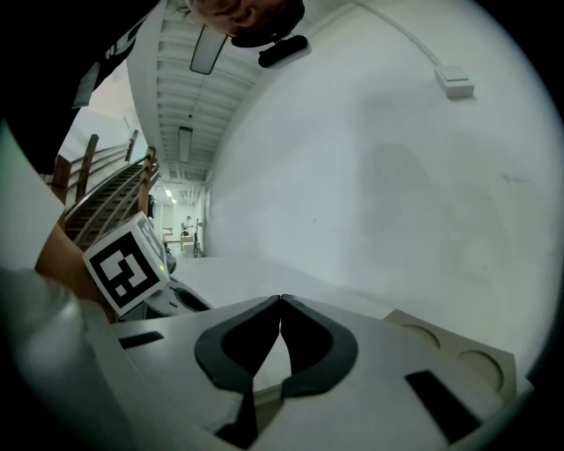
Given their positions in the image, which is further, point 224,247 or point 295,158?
point 224,247

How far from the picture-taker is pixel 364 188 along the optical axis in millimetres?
344

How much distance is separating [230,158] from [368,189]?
65.96 inches

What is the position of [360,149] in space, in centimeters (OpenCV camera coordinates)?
(24.7, -23.6, 34.3)

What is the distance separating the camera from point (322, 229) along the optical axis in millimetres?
458

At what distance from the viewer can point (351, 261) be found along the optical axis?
368 mm

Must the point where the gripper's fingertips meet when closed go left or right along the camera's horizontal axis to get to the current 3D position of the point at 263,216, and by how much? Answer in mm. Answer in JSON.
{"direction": "left", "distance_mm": 108}

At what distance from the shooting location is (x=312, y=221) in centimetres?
49.8

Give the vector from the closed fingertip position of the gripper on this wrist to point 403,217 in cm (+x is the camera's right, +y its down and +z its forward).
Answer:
(31.1, -7.3, 15.5)

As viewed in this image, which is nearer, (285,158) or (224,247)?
(285,158)

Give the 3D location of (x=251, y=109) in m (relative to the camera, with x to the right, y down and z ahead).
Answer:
(-0.319, -1.221, 1.116)

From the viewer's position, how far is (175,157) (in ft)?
8.915

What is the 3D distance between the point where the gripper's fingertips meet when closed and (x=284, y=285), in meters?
0.343

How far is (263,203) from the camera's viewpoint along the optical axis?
0.800 metres

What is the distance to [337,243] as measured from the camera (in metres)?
0.408

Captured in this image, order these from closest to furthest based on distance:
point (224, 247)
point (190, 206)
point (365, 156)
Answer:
point (365, 156) → point (224, 247) → point (190, 206)

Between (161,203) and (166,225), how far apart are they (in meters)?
0.682

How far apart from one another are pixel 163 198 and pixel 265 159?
4136mm

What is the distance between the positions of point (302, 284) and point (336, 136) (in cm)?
54.0

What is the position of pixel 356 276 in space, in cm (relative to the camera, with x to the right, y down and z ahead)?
(22.3, 15.3, 34.9)

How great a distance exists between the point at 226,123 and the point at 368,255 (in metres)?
2.831

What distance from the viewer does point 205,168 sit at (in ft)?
10.858

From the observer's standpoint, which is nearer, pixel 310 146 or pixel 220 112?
pixel 310 146

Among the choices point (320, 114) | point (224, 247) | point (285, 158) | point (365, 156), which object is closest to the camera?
point (365, 156)

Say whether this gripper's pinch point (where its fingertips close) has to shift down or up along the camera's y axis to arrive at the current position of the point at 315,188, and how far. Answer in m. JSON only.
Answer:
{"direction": "up", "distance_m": 0.192}

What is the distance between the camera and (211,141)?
7.904 ft

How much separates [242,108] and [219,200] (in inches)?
51.95
